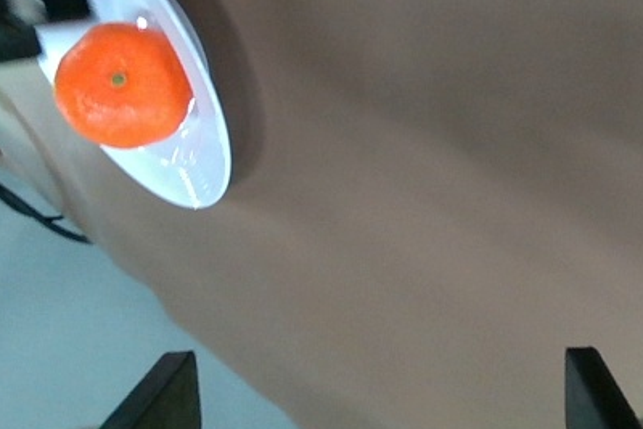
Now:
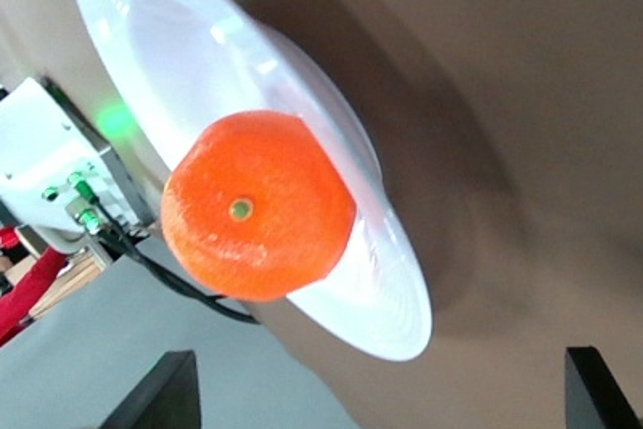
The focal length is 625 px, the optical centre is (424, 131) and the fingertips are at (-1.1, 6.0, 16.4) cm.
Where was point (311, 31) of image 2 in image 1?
out of view
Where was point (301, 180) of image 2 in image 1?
[159, 66]
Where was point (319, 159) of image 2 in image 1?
[171, 56]
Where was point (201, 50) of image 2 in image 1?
out of view
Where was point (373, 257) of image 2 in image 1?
[197, 132]
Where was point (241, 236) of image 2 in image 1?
[117, 98]
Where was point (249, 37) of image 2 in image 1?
out of view
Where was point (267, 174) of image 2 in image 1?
[138, 59]
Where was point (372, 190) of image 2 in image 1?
[202, 79]
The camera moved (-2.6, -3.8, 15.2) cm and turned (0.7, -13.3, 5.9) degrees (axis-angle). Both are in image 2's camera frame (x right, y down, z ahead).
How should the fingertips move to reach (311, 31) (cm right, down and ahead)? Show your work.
Match in image 1: out of view, so can't triangulate
Depth by eye ≈ 22.8 cm
Right of the camera = (x - centre x) · depth / focal length = (311 - 424) · 22.8 / 625 = -4.1 cm
Down from the camera = (y - centre y) · depth / focal length = (31 - 131) · 22.8 / 625 = -3.6 cm
From the fingertips = (right, down, depth) - fingertips = (-4.1, -3.6, 22.8) - (-1.1, 6.0, 16.4) = (-3.0, -9.6, 6.4) cm
If I closed now, would that point be between the fingertips? no
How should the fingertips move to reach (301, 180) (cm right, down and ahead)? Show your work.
Match in image 1: (159, 66)
Lens distortion: small
With the camera's turn undone = (159, 66) rotated by (-0.7, 13.3, -5.9) degrees = (313, 96)
Parallax in y = 96 - 180 = -84 px
Pixels from centre = 96 - 131 = -35 px
Depth = (focal length · move down - pixels from centre · move ahead) / parallax = (625 · (-3.8) - (-35) · 15.2) / (-84) = (-2375 - (-532)) / (-84) = -1843 / (-84) = 21.9 cm
Right of the camera = (x - centre x) · depth / focal length = (301 - 424) · 21.9 / 625 = -4.3 cm
Down from the camera = (y - centre y) · depth / focal length = (180 - 131) · 21.9 / 625 = 1.7 cm
From the fingertips = (right, down, depth) - fingertips = (-4.3, 1.7, 21.9) - (-1.1, 6.0, 16.4) = (-3.2, -4.3, 5.5) cm
If I closed now, would that point be between the fingertips? no
